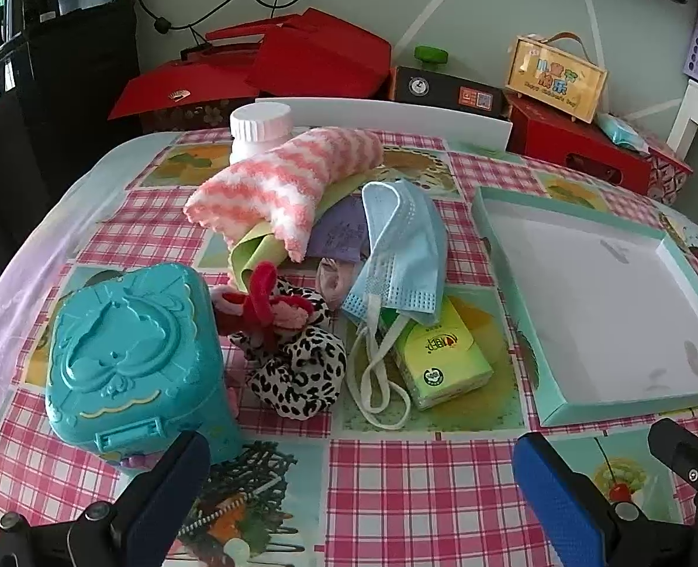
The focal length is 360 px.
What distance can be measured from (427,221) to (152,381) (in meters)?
0.16

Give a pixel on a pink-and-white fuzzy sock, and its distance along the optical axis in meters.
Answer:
(291,182), 0.211 meters

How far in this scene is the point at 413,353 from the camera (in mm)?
195

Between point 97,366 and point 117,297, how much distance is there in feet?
0.12

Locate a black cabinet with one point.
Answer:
(40, 106)

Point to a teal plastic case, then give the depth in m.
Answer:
(127, 358), 0.113 m

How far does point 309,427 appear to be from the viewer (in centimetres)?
18.8

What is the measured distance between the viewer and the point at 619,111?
67.3cm

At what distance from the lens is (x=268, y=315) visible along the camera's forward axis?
0.17 metres

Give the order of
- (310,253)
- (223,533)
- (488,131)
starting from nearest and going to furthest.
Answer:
(223,533) < (310,253) < (488,131)

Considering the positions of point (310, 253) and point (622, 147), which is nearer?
point (310, 253)

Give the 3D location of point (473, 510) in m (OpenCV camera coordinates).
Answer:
(0.065, 0.117, 0.152)

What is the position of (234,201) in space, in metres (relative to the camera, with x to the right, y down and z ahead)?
(-0.075, -0.056, 0.225)

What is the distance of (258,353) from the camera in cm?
20.0

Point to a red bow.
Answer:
[259, 305]

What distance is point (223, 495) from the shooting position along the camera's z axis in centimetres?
15.5

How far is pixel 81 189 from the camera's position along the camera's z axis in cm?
36.5

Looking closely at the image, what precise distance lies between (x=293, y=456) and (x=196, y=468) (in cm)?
9.5

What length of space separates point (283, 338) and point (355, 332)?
6.1 centimetres

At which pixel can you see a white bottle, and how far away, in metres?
[262,127], 0.247 metres

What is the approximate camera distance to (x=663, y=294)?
0.931 feet

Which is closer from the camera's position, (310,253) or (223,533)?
(223,533)

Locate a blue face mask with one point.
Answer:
(402, 246)
